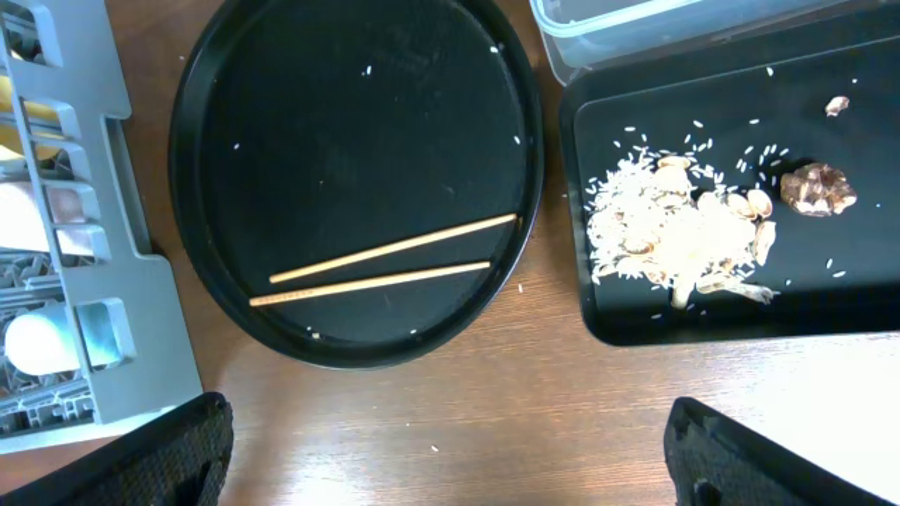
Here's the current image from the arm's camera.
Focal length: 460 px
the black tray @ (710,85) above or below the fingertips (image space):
Above
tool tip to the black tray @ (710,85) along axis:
26.6 cm
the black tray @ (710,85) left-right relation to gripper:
Right
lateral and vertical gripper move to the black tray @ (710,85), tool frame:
18.3 cm to the right, 4.6 cm up
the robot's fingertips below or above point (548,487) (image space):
Above
